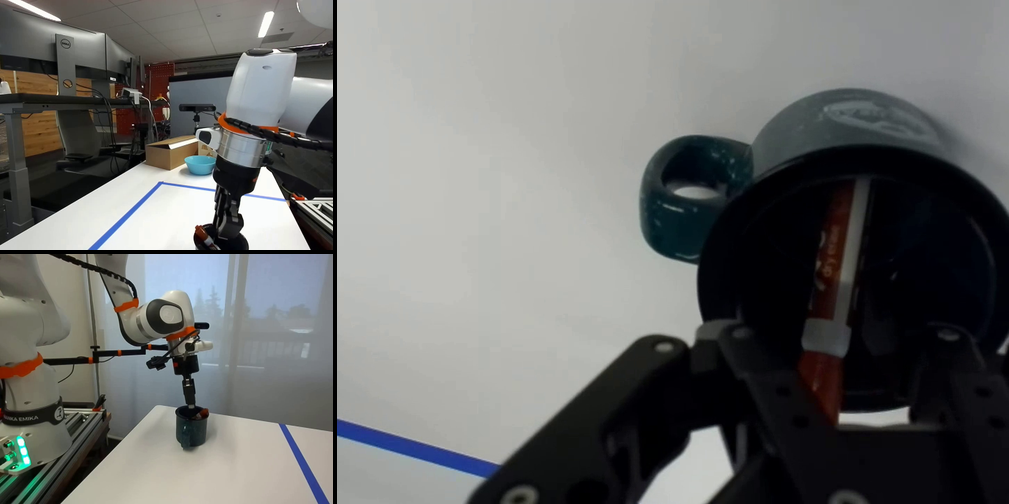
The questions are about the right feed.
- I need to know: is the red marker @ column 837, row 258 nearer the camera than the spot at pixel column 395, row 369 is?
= Yes.
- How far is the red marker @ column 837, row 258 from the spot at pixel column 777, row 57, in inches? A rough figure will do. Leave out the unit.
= 3
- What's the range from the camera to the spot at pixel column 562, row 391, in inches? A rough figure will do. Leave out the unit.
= 14
